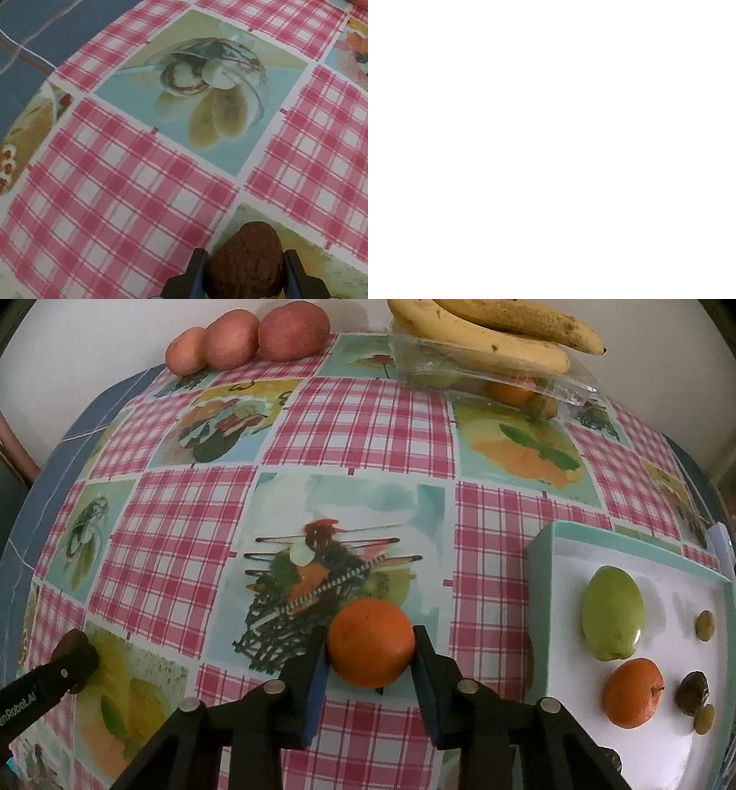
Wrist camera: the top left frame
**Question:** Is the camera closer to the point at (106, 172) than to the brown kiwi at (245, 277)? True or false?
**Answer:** false

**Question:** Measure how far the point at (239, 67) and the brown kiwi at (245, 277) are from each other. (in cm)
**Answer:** roughly 13.8 cm

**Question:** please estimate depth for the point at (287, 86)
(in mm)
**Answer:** roughly 163 mm

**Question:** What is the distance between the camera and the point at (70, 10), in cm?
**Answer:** roughly 21.8 cm

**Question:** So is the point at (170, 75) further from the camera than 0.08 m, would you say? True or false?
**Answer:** true

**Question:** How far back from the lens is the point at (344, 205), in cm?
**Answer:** roughly 12.7 cm

